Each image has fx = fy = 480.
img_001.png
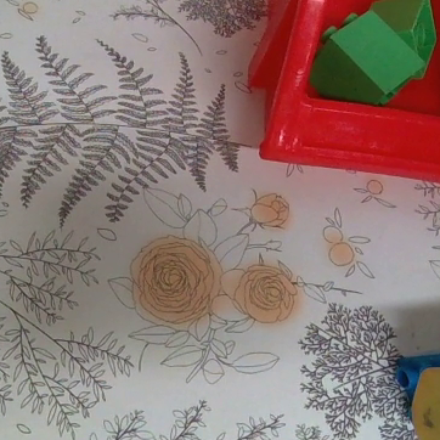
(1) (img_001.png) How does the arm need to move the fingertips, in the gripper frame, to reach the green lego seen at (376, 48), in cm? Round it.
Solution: Right: 10 cm / up: 5 cm / forward: 17 cm.
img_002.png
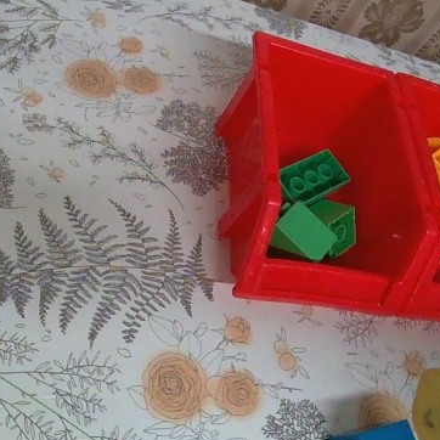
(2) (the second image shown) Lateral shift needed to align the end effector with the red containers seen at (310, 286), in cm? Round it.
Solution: Right: 9 cm.
